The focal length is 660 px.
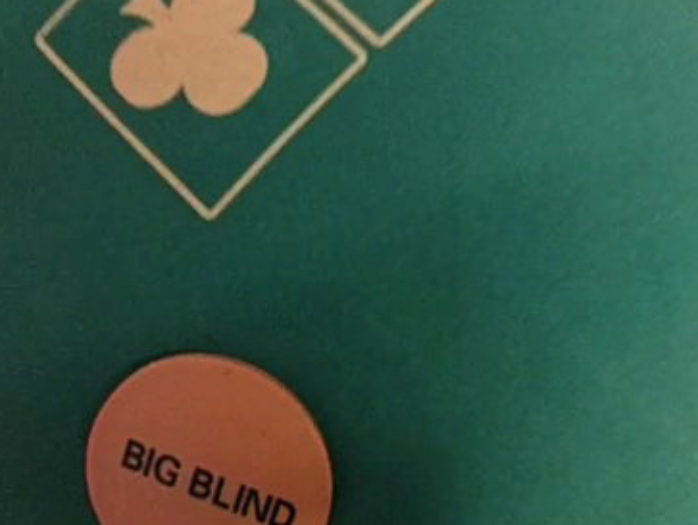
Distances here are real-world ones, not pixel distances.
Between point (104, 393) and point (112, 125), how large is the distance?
51 millimetres

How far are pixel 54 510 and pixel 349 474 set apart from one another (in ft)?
0.21

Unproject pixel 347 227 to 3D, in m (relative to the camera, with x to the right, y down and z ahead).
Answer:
(0.000, -0.006, 0.121)

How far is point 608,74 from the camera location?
0.12 m

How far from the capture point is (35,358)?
121 millimetres

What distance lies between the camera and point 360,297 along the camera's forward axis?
0.396 ft

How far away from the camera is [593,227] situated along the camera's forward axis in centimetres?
12.0

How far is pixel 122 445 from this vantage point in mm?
119

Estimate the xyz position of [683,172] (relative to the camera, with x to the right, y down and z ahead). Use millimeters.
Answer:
(67, -19, 120)

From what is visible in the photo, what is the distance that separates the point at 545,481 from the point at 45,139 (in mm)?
120

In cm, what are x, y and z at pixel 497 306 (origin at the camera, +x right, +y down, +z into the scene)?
(2.8, 0.8, 12.0)

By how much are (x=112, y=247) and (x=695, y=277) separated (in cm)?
11.6

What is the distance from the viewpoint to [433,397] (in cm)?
12.0

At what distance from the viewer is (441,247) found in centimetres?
12.0

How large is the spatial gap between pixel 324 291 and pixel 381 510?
0.143ft

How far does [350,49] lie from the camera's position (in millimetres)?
121

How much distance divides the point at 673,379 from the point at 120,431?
0.11 metres

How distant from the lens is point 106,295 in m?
0.12
